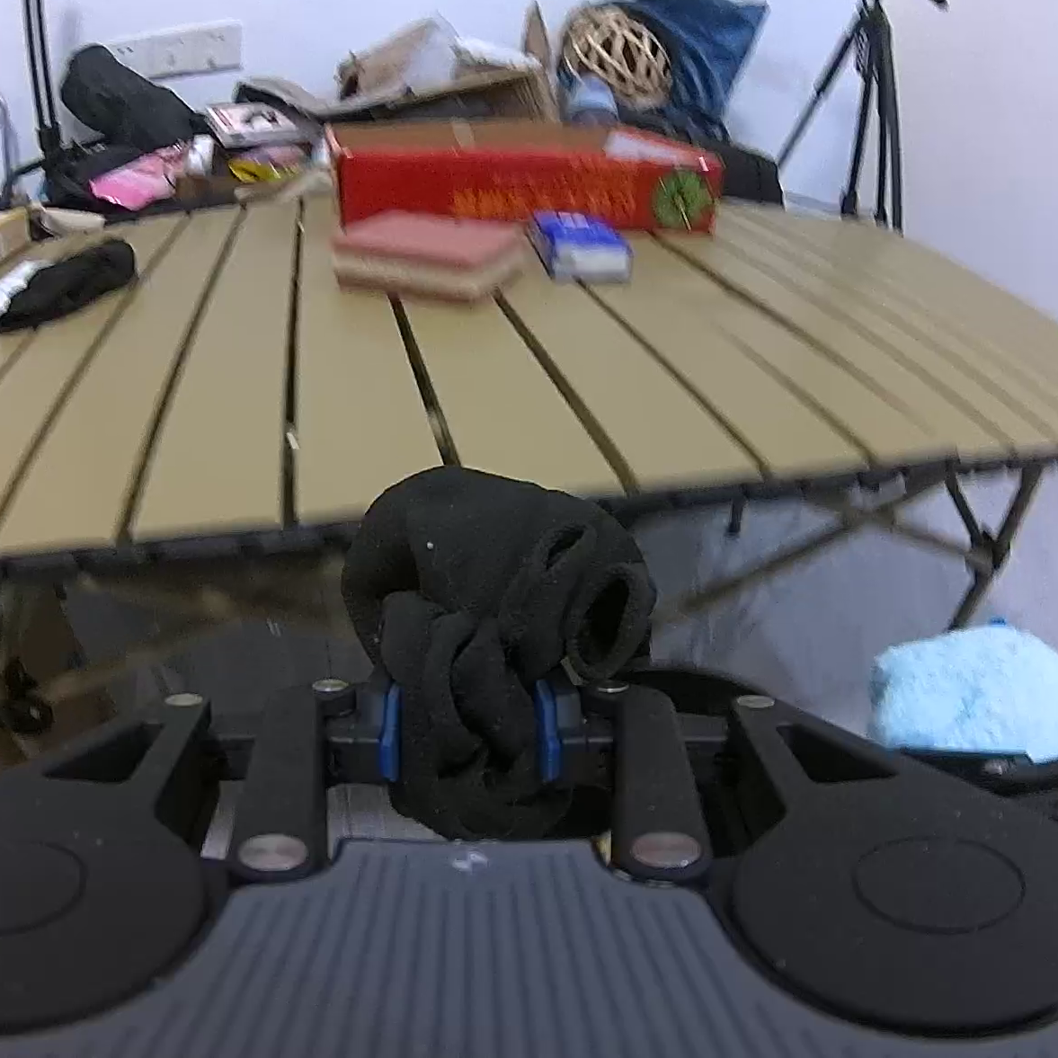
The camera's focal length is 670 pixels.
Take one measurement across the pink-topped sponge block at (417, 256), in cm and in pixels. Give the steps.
Actual size ≈ 11.7 cm
Edges: (333, 249), (524, 267)
Size in pixels = √((524 − 333)² + (267 − 249)²) = 192 px
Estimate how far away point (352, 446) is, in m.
0.252
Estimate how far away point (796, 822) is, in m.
0.060
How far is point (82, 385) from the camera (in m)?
0.297
